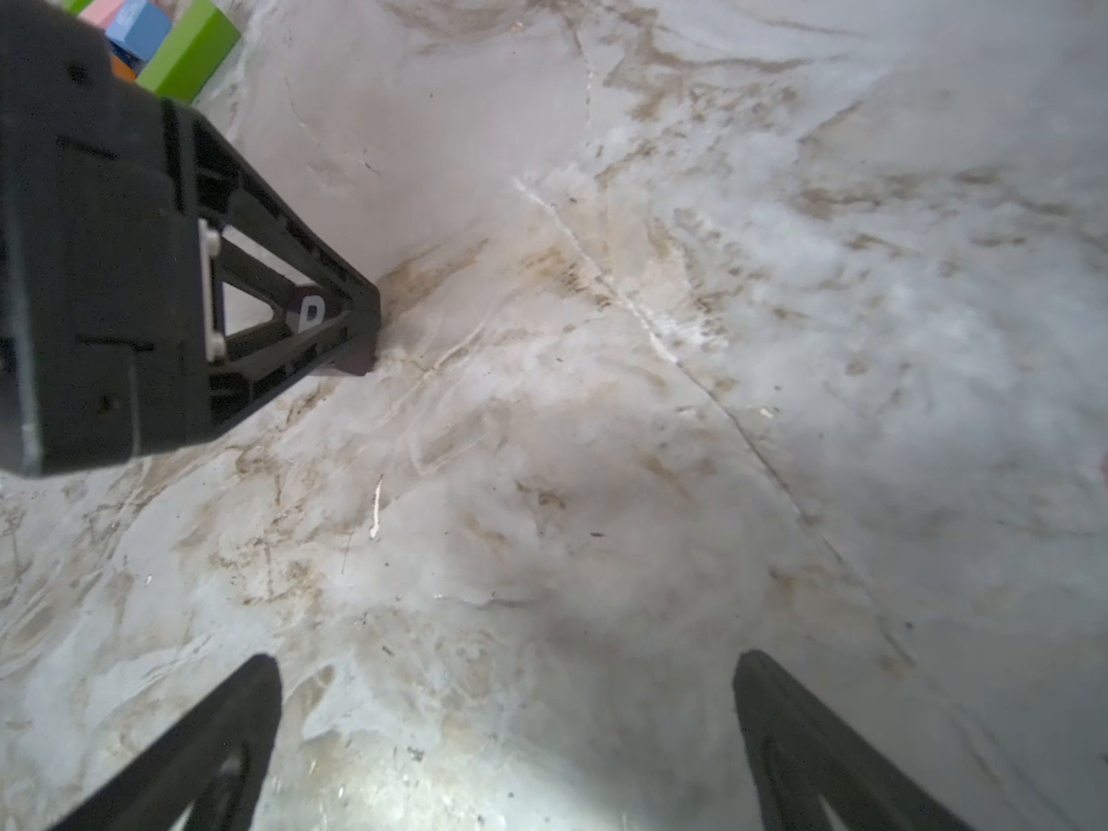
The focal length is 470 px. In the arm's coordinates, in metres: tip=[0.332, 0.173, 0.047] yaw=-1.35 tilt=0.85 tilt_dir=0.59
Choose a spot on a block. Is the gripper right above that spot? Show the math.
Block: at (202, 39)
Where the gripper would land: (558, 656)
Gap right in the image: about -0.186 m
Gap up in the image: about 0.277 m
Image right, in the arm's axes = (cos(yaw), sin(yaw)) = (cos(-1.35), sin(-1.35)) = (0.219, -0.976)
Image up, in the arm's axes = (-sin(yaw), cos(yaw)) = (0.976, 0.219)
Move = gap right * image right + gap up * image up = -0.186 * (0.219, -0.976) + 0.277 * (0.976, 0.219) = (0.230, 0.242) m
New position = tip + move = (0.332, 0.173) + (0.230, 0.242) = (0.562, 0.415) m
Distance to move = sqrt(0.230^2 + 0.242^2) = 0.334 m
Lined up (within 0.02 m)? 0.334 >= 0.02, so no
